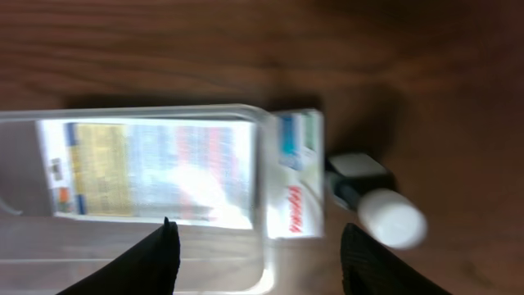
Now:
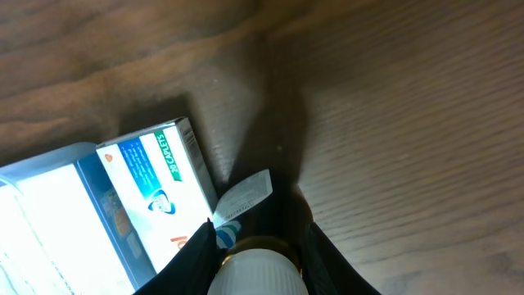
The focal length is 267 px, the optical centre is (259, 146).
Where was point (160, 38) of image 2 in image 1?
[323, 63]
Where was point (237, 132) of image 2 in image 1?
[345, 134]
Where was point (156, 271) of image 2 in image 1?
[265, 206]
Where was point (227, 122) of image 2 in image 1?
[341, 126]
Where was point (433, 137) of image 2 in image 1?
[456, 173]
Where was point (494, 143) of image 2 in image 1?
[488, 188]
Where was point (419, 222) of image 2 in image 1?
[430, 224]
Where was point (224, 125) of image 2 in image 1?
[339, 127]
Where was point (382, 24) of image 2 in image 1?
[451, 101]
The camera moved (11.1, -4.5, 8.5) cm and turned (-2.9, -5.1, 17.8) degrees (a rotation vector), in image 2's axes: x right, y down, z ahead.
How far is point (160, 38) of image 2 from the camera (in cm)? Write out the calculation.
Match in image 1: (323, 63)
Lens distortion: small
Without the rotation = (323, 63) rotated by (2.9, 5.1, -17.8) degrees = (318, 26)
Disparity in x = 318 - 160 = 158 px
Pixels from centre = 318 - 259 = 59 px
Depth = (focal length · move right - pixels from centre · move ahead) / disparity = (267 · 11.1 - 59 · 8.5) / 158 = (2963.7 - 501.5) / 158 = 2462.2 / 158 = 15.6 cm
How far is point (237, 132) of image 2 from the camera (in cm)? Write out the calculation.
Match in image 1: (345, 134)
Lens distortion: small
Without the rotation = (345, 134) rotated by (2.9, 5.1, -17.8) degrees = (362, 89)
Disparity in x = 362 - 237 = 125 px
Pixels from centre = 362 - 259 = 103 px
Depth = (focal length · move right - pixels from centre · move ahead) / disparity = (267 · 11.1 - 103 · 8.5) / 125 = (2963.7 - 875.5) / 125 = 2088.2 / 125 = 16.7 cm
